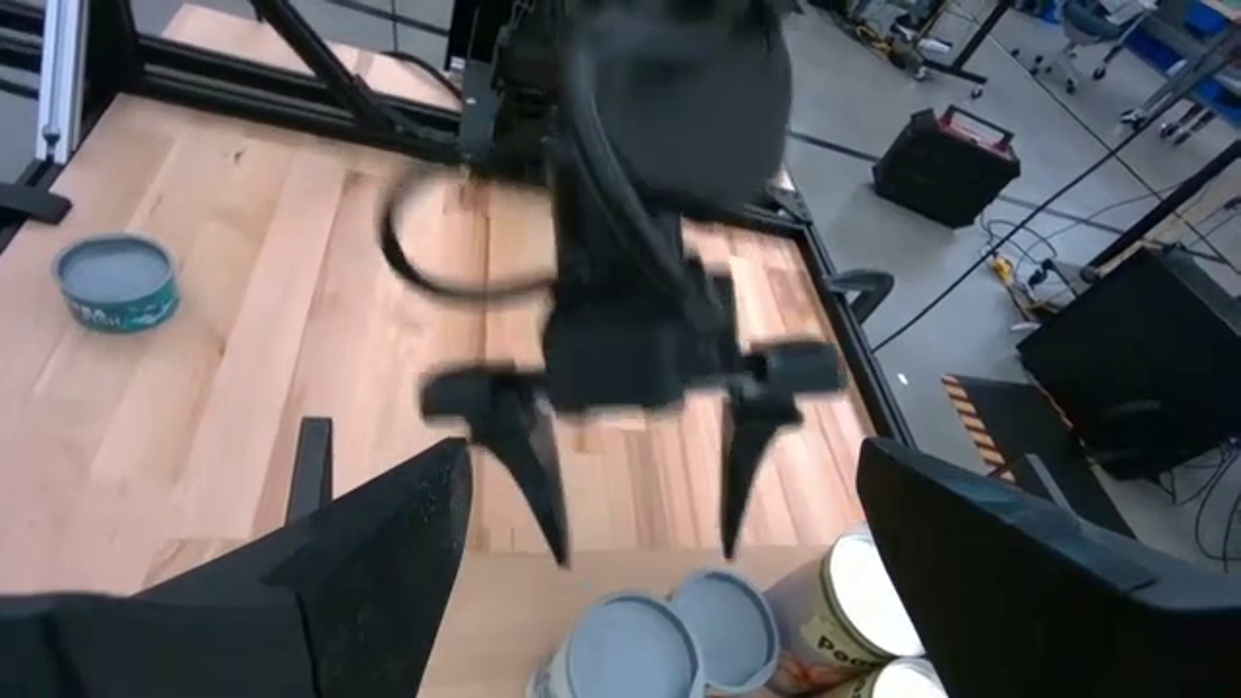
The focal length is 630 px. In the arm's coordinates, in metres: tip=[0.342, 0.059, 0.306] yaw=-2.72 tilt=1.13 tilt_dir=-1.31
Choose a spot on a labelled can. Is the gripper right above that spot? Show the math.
Labelled can: pixel (838, 609)
Spot straight below the gripper: below the image
Error right in the image ≈ 0.174 m
Error up in the image ≈ 0.060 m
Image right, in the arm's axes = (cos(yaw), sin(yaw)) = (cos(-2.72), sin(-2.72)) = (-0.912, -0.409)
Image up, in the arm's axes = (-sin(yaw), cos(yaw)) = (0.409, -0.912)
Move = error right * image right + error up * image up = 0.174 * (-0.912, -0.409) + 0.060 * (0.409, -0.912) = (-0.134, -0.126) m
New position = tip + move = (0.342, 0.059) + (-0.134, -0.126) = (0.208, -0.067) m
Distance to move = sqrt((-0.134)^2 + (-0.126)^2) = 0.184 m
Lined up (within 0.02 m)? 0.184 >= 0.02, so no
